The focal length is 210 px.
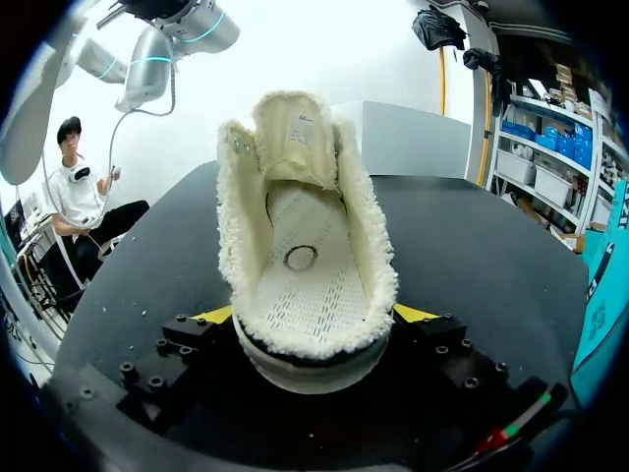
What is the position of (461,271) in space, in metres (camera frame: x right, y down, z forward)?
(0.118, 0.031, 0.138)

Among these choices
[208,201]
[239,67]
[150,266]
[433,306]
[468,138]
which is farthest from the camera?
[239,67]

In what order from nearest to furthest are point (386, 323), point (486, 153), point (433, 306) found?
point (386, 323) → point (433, 306) → point (486, 153)

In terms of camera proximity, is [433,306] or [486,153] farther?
[486,153]

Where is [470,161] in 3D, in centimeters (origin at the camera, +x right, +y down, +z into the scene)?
(151.6, -71.9, 154.6)

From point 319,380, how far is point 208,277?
11.3 centimetres

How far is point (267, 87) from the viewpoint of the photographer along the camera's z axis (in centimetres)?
111.9

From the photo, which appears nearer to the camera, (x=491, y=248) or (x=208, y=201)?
(x=491, y=248)

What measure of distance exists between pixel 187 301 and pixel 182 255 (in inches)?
2.44

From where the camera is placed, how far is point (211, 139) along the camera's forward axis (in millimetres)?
1200

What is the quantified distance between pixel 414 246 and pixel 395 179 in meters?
0.222

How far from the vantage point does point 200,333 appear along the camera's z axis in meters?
0.061

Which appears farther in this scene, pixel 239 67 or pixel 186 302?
pixel 239 67

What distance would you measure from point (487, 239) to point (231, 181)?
0.255 metres

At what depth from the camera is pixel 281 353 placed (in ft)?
0.188

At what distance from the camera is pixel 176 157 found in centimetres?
117.6

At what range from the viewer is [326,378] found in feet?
0.204

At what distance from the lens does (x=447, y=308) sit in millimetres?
110

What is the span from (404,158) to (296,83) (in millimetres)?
1230

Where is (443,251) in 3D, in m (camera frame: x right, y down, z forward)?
(0.115, 0.015, 0.163)

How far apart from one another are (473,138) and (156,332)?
2.312 meters

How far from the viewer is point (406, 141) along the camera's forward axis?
344 millimetres

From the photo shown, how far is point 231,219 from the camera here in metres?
0.093
